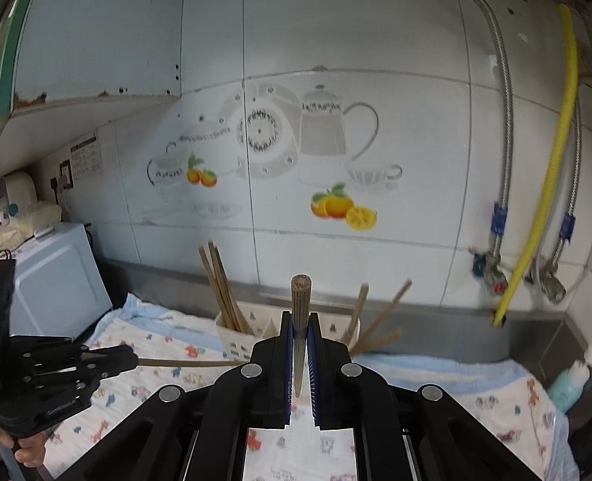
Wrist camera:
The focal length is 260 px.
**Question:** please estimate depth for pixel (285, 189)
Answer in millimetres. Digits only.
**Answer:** 398

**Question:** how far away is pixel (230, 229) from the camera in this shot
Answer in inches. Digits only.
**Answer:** 18.0

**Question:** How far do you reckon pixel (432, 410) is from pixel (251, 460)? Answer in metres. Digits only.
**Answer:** 0.347

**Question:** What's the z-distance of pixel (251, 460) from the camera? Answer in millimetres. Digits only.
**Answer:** 264

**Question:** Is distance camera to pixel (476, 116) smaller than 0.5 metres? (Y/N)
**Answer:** Y

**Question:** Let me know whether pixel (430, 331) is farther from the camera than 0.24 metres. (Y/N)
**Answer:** Y

